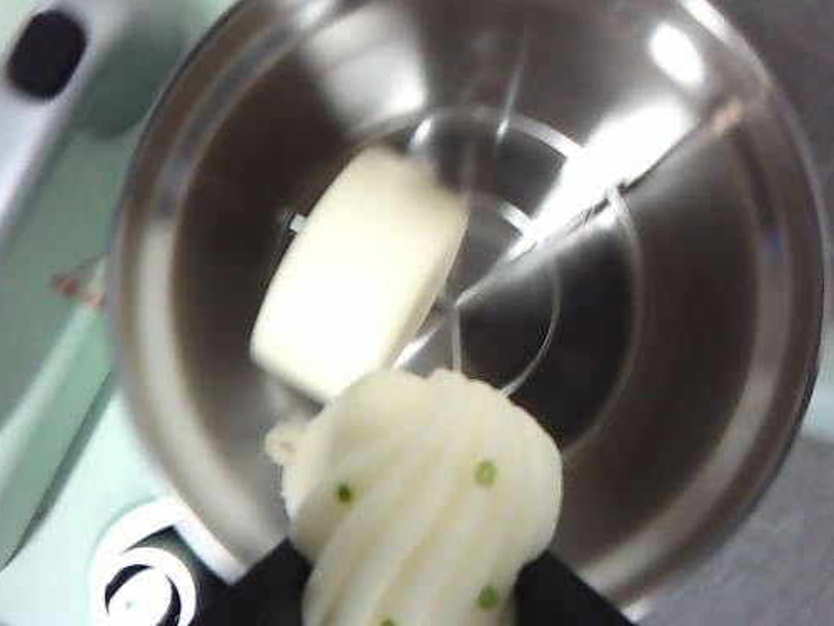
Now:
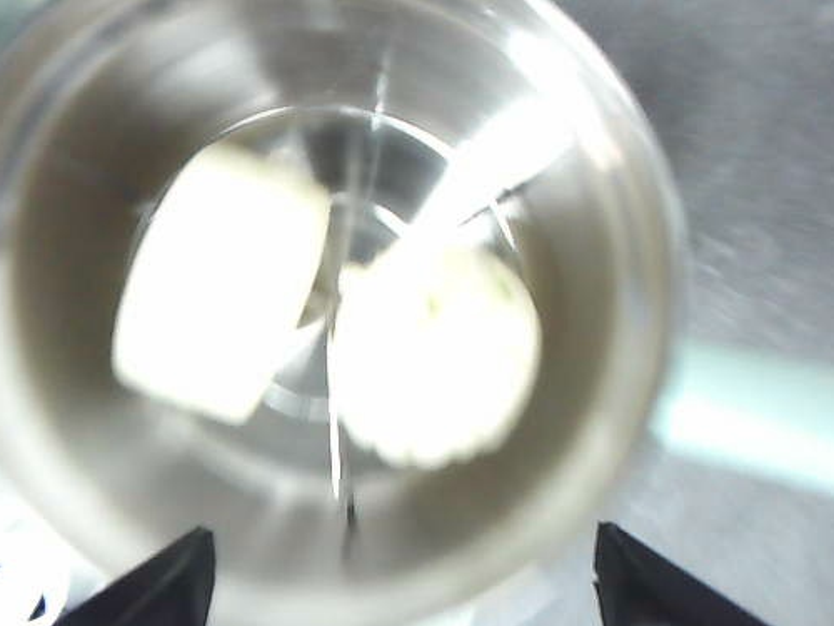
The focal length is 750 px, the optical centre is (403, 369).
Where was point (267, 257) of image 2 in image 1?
[408, 249]
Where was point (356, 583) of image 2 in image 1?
hidden
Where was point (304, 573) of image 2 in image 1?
hidden
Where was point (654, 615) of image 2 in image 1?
on the gripper
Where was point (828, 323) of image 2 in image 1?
out of view
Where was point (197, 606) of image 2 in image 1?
on the gripper
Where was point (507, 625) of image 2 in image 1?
out of view
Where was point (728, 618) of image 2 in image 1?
on the gripper
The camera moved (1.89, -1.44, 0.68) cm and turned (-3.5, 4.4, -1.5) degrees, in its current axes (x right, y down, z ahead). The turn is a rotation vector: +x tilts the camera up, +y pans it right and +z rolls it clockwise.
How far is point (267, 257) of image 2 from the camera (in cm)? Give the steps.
Same point in image 1: (408, 249)
Lens distortion: small
Without the rotation = (408, 249) rotated by (3.5, -4.4, 1.5) degrees = (354, 201)
Shift in x = 354 - 267 = 87 px
Pixels from centre = 354 - 403 = -49 px
Depth = (focal length × move right - pixels from centre × move ahead) / shift = (750 × 1.89 - (-49) × 0.68) / 87 = (1417.5 - (-33.32)) / 87 = 1450.82 / 87 = 16.7 cm
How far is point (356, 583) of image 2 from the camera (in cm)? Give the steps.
Same point in image 1: hidden, so can't triangulate
Depth ≈ 17.5 cm
